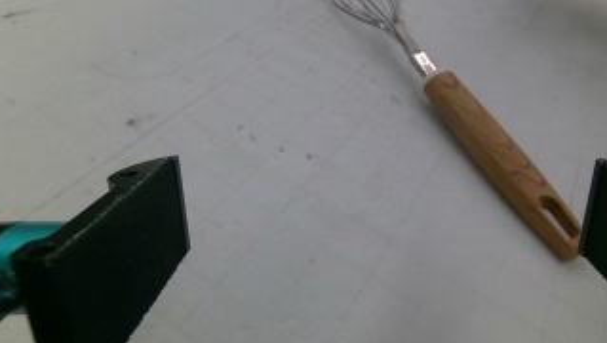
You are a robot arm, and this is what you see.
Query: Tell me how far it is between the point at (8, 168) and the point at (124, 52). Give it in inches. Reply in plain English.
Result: My estimate is 3.7in.
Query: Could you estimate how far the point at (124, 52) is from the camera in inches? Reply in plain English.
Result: The camera is 9.8in from the point at (124, 52).
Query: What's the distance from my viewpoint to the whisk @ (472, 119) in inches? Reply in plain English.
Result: The camera is 8.7in from the whisk @ (472, 119).
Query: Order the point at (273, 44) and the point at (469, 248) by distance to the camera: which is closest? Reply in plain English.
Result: It looks like the point at (469, 248) is nearer.
